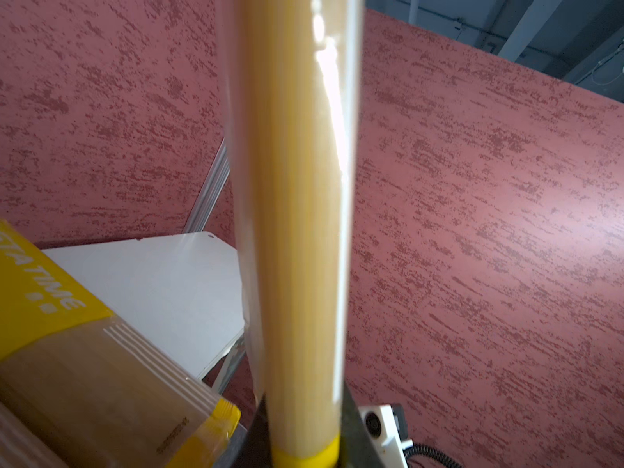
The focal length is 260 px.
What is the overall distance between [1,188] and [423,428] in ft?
2.654

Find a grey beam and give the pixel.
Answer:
(521, 28)

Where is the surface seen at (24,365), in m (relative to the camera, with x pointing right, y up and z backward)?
(-0.160, -0.068, -0.142)

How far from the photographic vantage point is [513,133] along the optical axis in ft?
1.737

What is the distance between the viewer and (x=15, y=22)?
264 millimetres

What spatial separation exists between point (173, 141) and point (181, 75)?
116mm

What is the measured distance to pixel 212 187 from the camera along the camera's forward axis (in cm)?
67.6

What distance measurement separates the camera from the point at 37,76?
29.8cm

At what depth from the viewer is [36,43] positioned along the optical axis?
0.932 feet

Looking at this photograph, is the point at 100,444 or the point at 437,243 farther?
the point at 437,243

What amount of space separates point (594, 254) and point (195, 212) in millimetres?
851

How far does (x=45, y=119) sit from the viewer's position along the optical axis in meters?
0.324

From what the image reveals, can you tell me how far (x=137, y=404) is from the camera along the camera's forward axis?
15.6 cm

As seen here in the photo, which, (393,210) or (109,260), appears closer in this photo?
(109,260)

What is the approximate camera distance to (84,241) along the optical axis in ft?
1.484

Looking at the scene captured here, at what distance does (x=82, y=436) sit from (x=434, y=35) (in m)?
0.751

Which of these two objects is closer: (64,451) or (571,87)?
(64,451)

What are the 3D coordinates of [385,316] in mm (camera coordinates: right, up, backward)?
(163, -171, -590)
